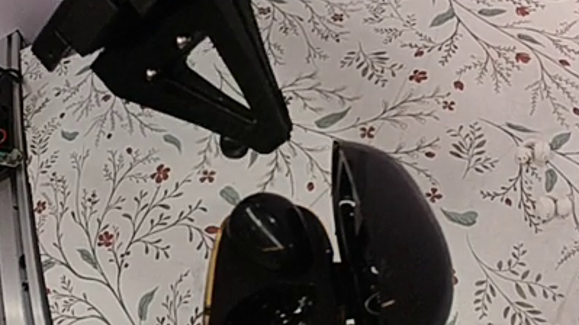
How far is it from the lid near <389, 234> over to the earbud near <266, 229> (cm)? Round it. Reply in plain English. ~2 cm
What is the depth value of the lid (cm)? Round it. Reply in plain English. Its depth is about 8 cm.
